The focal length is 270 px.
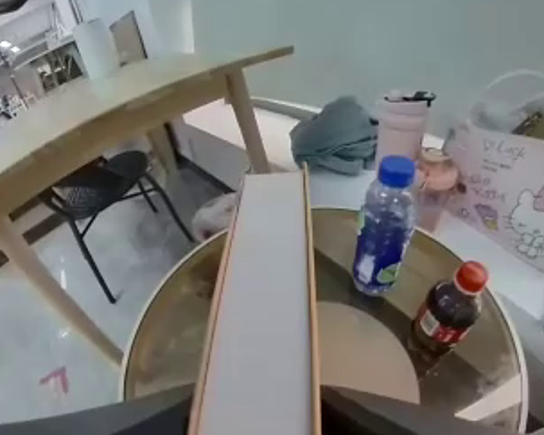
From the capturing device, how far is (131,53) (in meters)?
1.433

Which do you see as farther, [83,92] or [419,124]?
[83,92]

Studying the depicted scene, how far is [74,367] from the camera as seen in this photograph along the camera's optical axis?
87.1 centimetres

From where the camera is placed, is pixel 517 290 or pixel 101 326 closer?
pixel 517 290

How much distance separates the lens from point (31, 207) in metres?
1.650

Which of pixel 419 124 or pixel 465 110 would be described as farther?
pixel 465 110

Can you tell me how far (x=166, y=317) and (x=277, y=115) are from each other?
3.089 ft

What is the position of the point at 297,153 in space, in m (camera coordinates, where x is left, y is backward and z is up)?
(-0.071, -0.780, 0.183)

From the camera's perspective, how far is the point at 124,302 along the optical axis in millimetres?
1067

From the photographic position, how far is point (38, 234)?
1560mm

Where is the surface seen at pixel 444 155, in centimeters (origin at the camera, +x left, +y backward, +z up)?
(-30.7, -44.4, 11.8)

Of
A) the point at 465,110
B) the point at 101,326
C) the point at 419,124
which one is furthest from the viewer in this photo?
the point at 101,326

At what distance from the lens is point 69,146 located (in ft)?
1.345

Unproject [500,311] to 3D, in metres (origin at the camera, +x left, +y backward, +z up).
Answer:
(-0.349, -0.327, -0.133)

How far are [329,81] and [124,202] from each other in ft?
4.724

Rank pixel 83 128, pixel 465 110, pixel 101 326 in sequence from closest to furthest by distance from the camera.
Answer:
pixel 83 128
pixel 465 110
pixel 101 326

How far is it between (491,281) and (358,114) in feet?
1.719

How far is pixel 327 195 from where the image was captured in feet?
2.284

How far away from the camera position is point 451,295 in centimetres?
23.4

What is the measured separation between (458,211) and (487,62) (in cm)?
33.0

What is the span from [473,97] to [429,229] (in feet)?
1.052

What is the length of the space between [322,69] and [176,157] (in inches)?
49.24

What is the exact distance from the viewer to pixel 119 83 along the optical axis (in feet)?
2.006
